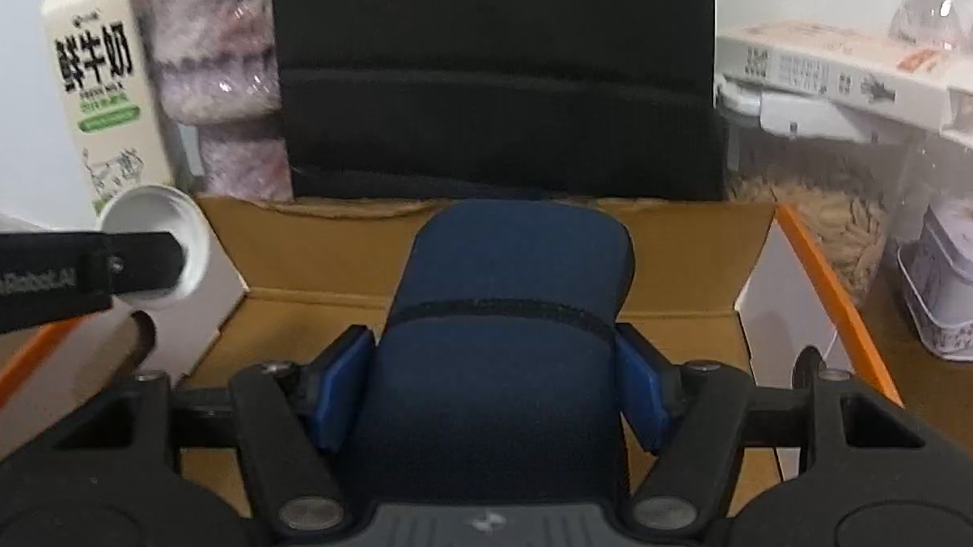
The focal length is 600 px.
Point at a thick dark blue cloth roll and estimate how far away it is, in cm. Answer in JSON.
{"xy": [491, 383], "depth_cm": 11.4}
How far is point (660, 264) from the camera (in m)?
0.296
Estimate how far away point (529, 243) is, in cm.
15.2
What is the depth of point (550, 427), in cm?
10.8
